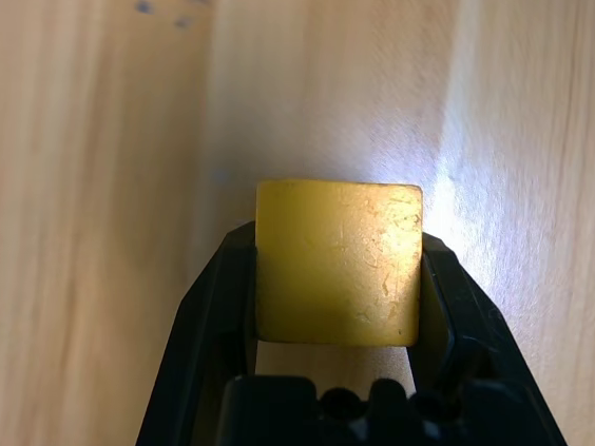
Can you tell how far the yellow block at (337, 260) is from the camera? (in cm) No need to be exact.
about 9 cm
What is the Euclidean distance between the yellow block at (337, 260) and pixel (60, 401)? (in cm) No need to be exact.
about 12 cm
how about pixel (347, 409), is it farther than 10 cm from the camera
no
